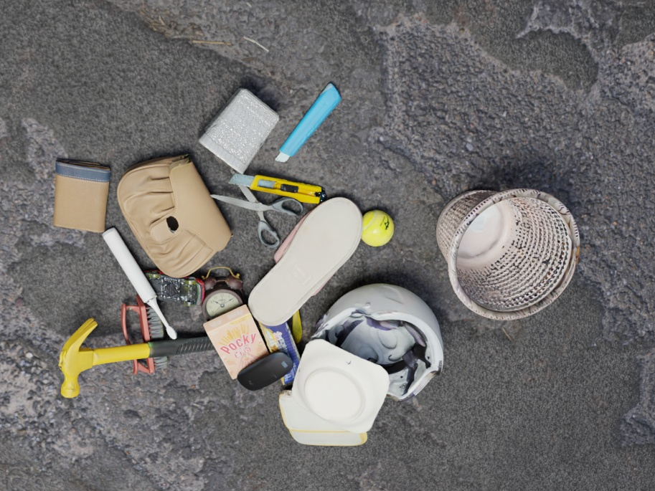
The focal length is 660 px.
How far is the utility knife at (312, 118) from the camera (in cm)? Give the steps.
Edge pixels: (336, 88), (279, 162)
True span across the line of sight ≈ 16.2 cm
Apparent span = sqrt((336 - 279)^2 + (162 - 88)^2) = 93 px
Distance from the camera = focal length * true span / apparent span = 660 * 16.2 / 93 = 115.0 cm
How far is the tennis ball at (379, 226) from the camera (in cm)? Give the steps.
Edge pixels: (377, 209), (377, 246)
True span across the line of sight ≈ 6.8 cm
Apparent span = 246 - 209 = 37 px
Distance from the camera = focal length * true span / apparent span = 660 * 6.8 / 37 = 121.3 cm
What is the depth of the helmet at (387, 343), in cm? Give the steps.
Edge pixels: (339, 298), (439, 372)
True span across the line of sight ≈ 22.9 cm
Apparent span = sqrt((439 - 339)^2 + (372 - 298)^2) = 124 px
Distance from the camera = focal length * true span / apparent span = 660 * 22.9 / 124 = 121.9 cm
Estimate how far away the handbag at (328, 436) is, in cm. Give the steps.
Edge pixels: (279, 394), (365, 442)
True span across the line of sight ≈ 18.6 cm
Apparent span = sqrt((365 - 279)^2 + (442 - 394)^2) = 98 px
Distance from the camera = focal length * true span / apparent span = 660 * 18.6 / 98 = 125.3 cm
